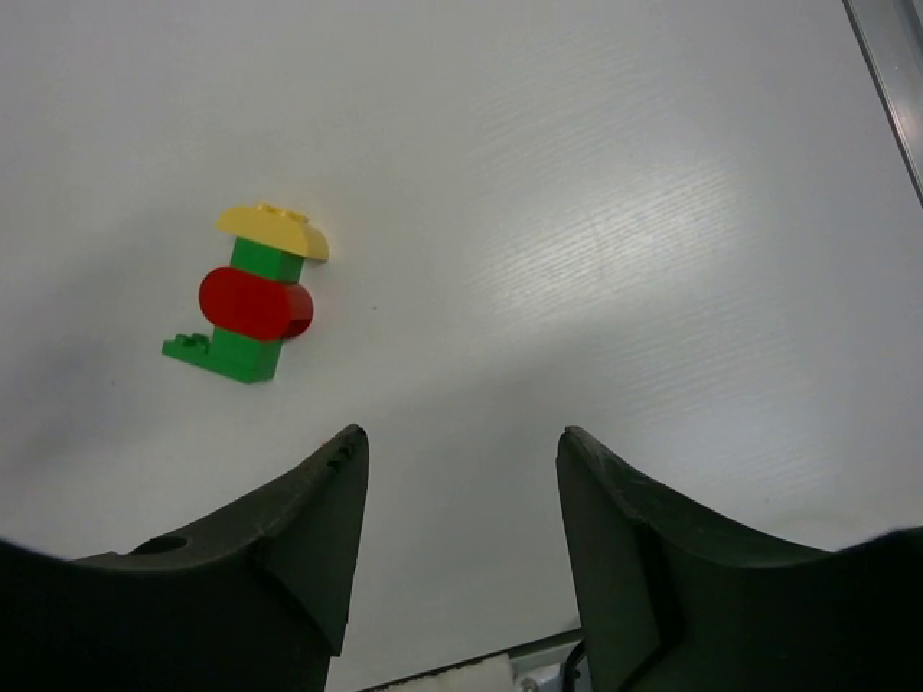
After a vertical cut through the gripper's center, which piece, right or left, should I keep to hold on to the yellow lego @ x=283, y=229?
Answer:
left
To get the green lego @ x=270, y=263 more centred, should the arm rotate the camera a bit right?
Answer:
no
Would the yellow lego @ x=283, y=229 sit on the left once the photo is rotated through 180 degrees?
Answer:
no
